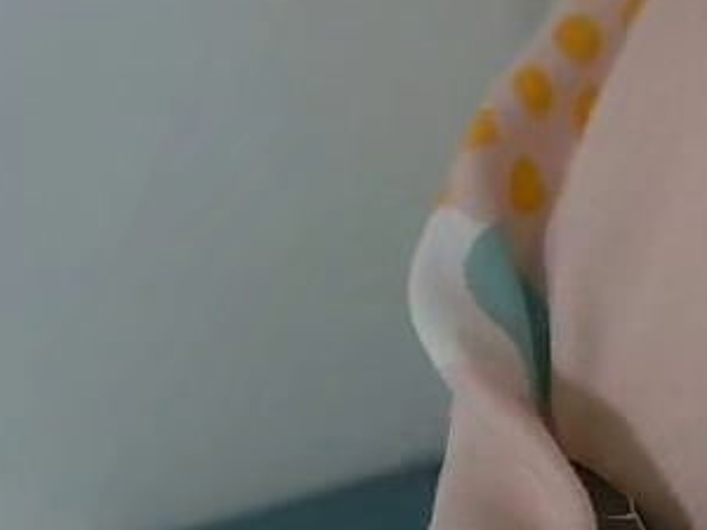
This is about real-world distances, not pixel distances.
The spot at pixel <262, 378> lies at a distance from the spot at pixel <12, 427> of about 7.3 in.
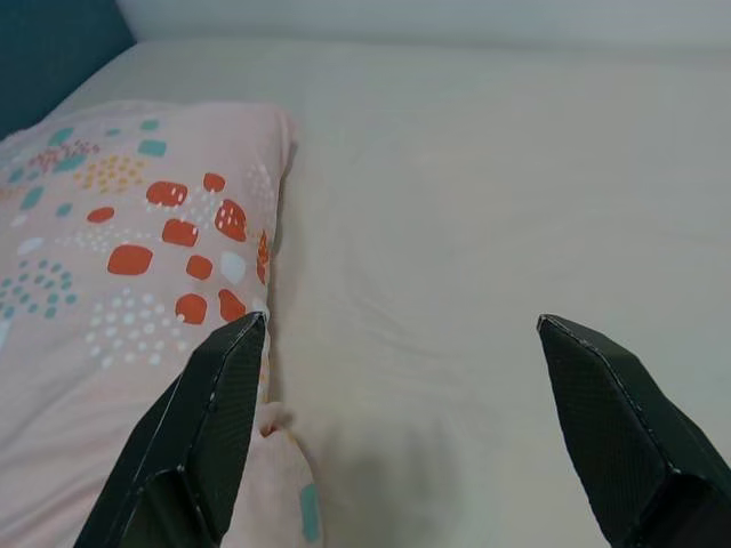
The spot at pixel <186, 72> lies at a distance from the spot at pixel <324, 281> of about 23.4 in.
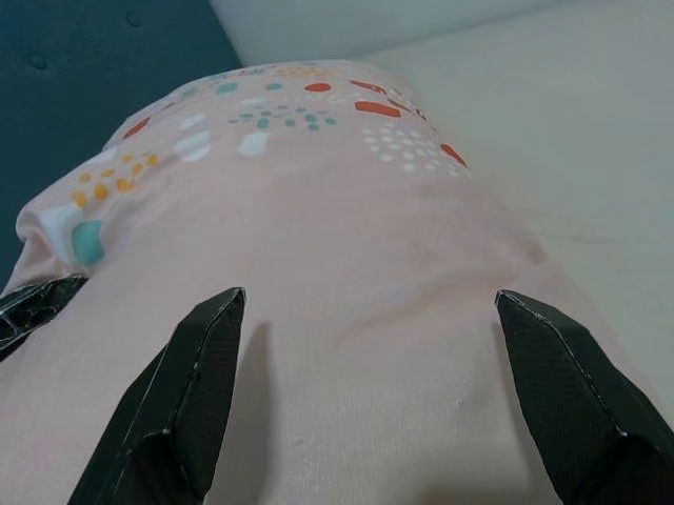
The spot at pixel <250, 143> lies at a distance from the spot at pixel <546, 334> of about 7.8 in.
